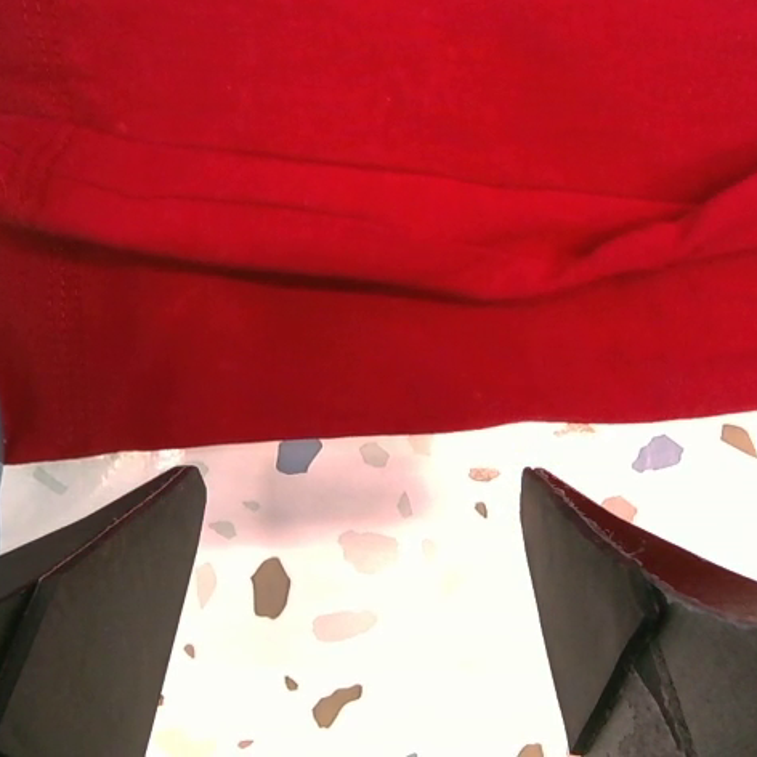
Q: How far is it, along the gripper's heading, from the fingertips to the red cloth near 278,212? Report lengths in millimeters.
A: 72 millimeters
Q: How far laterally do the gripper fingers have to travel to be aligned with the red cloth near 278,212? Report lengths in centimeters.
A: Left: 2.4 centimeters
